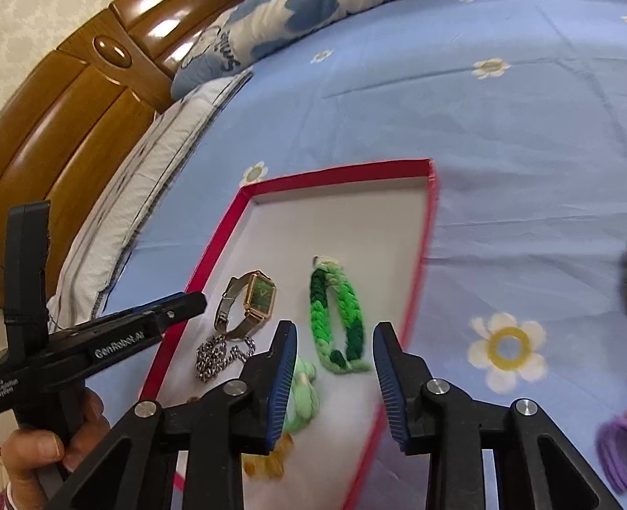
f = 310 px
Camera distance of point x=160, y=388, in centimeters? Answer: Maybe 25 cm.
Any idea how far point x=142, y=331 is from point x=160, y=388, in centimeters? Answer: About 15 cm, straight-line.
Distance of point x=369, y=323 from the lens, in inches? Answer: Looks like 8 in.
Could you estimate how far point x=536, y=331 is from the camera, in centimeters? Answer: Maybe 13 cm.
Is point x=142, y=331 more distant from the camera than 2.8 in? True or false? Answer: true
